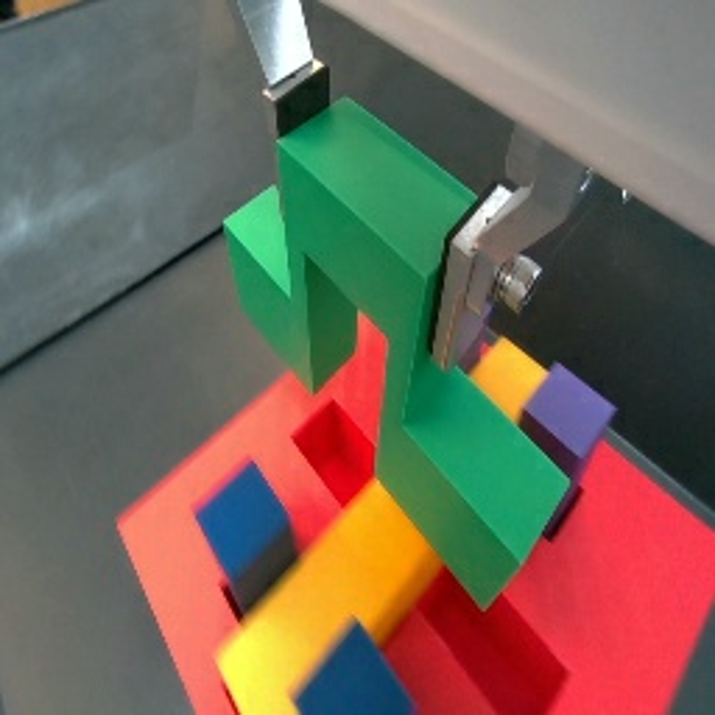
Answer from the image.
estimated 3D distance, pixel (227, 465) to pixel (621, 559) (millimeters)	215
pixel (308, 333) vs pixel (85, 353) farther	pixel (85, 353)
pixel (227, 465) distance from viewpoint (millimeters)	258
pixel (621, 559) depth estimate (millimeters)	217
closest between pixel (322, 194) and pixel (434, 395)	pixel (322, 194)
